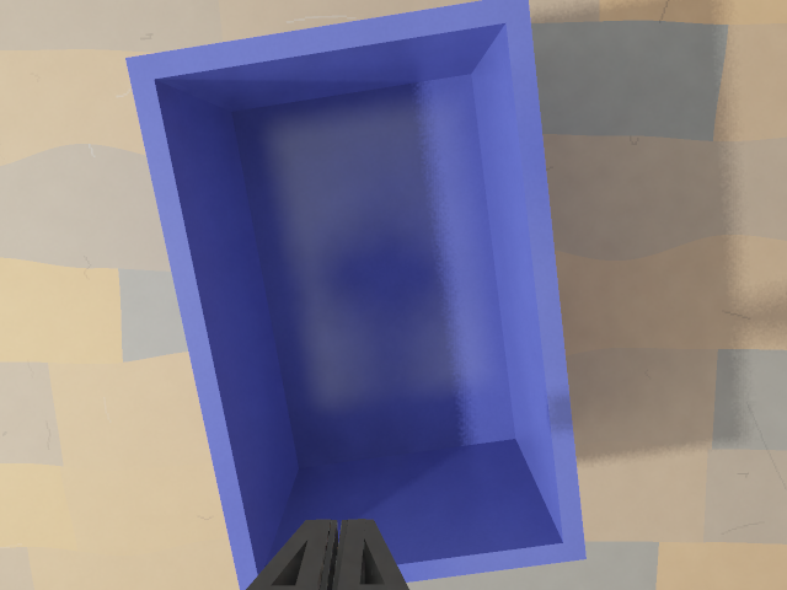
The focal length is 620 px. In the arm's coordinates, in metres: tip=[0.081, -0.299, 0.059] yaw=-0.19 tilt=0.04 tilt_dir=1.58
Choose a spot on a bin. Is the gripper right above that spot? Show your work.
Bin: pixel (371, 284)
Spot straight below the gripper: (369, 359)
Gap right in the picture ≈ 0.002 m
Gap up in the picture ≈ 0.026 m
Picture right, in the arm's axes = (cos(yaw), sin(yaw)) = (cos(-0.19), sin(-0.19)) = (0.982, -0.189)
Picture up, in the arm's axes = (-sin(yaw), cos(yaw)) = (0.189, 0.982)
Move = gap right * picture right + gap up * picture up = 0.002 * (0.982, -0.189) + 0.026 * (0.189, 0.982) = (0.007, 0.025) m
New position = tip + move = (0.081, -0.299) + (0.007, 0.025) = (0.088, -0.274) m
Distance to move = sqrt(0.007^2 + 0.025^2) = 0.026 m
Lined up (within 0.02 m)? 0.026 >= 0.02, so no
